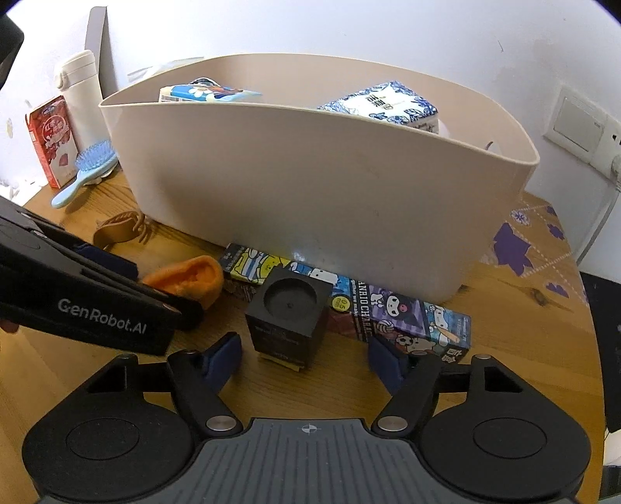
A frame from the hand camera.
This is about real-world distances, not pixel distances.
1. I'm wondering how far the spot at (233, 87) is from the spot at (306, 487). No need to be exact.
~37 centimeters
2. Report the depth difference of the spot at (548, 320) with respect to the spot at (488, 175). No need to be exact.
~9 centimeters
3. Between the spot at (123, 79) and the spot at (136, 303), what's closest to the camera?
the spot at (136, 303)
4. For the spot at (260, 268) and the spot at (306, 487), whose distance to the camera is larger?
the spot at (260, 268)
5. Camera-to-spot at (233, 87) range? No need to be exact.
~29 centimeters
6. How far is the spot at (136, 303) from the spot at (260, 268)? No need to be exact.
~9 centimeters
